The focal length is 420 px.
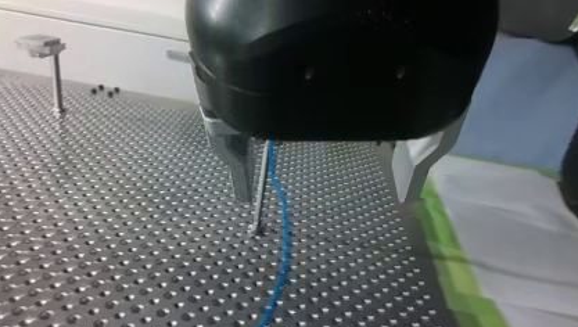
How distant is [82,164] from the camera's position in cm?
52.9

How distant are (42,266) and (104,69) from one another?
1.017m

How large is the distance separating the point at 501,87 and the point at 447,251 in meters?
0.739

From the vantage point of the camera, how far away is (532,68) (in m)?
1.099

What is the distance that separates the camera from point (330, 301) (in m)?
0.374

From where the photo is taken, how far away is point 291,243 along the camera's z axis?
1.463 feet

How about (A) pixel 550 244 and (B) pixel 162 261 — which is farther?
(A) pixel 550 244

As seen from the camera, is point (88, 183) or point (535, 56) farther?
point (535, 56)

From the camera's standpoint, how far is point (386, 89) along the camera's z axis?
0.083 metres

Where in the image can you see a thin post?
(259, 186)

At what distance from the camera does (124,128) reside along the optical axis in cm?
64.9

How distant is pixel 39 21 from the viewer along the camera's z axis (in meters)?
1.200

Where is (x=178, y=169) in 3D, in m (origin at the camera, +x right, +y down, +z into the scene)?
(-0.146, 0.008, 0.555)

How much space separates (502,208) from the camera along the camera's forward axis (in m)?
0.638

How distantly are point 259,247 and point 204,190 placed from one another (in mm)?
127

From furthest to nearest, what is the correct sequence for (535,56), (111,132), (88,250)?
(535,56) → (111,132) → (88,250)

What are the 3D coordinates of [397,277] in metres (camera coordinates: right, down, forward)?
(0.109, 0.115, 0.421)

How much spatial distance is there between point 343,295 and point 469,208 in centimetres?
31.1
